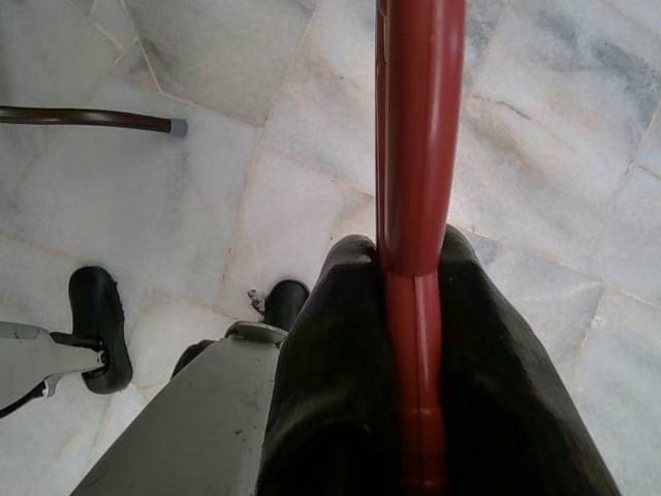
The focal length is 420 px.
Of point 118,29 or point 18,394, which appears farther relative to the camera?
point 118,29

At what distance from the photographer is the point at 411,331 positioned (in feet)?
0.203

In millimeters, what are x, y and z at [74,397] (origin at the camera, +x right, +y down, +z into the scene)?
(-395, 242, 638)

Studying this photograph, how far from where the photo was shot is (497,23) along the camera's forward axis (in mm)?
648

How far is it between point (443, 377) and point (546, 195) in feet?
2.234

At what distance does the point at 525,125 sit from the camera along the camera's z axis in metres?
0.652

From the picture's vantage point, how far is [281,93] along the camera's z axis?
641 millimetres

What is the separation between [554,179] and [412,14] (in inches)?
27.21

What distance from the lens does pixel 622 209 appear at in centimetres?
65.9

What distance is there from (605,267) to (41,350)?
0.784m

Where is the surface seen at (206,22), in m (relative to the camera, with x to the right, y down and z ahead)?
(-0.194, -0.336, 0.643)

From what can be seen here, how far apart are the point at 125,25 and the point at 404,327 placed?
752mm

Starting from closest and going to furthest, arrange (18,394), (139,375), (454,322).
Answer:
(454,322) < (18,394) < (139,375)

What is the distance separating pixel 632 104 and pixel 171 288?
0.772 meters

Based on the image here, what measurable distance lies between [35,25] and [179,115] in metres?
0.259

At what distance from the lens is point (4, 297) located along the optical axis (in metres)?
0.637

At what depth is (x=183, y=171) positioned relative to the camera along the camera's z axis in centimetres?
63.9

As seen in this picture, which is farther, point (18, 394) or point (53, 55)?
point (53, 55)

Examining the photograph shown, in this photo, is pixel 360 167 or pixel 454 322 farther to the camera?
pixel 360 167

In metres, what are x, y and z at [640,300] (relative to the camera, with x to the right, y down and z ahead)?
(0.490, 0.095, 0.661)

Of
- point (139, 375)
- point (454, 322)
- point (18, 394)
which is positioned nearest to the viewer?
point (454, 322)

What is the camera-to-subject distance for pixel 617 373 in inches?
25.99

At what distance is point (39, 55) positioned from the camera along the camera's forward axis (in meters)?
0.641
